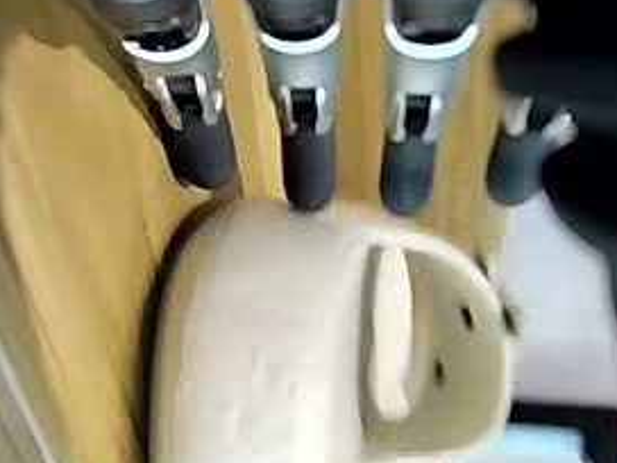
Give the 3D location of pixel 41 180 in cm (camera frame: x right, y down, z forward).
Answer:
(-5.7, -1.0, 16.5)

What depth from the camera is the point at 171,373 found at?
0.666ft

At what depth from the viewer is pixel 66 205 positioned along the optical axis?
17.3 centimetres

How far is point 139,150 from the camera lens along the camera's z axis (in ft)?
0.650

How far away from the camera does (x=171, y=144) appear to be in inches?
6.35

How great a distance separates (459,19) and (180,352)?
130 millimetres

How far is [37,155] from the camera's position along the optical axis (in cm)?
16.4

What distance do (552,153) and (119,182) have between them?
0.136 metres

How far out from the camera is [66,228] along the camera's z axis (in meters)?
0.174

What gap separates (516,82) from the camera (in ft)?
0.239

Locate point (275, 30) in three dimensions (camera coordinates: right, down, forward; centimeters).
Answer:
(-0.5, -3.4, 12.8)

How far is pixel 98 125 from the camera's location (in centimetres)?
18.3
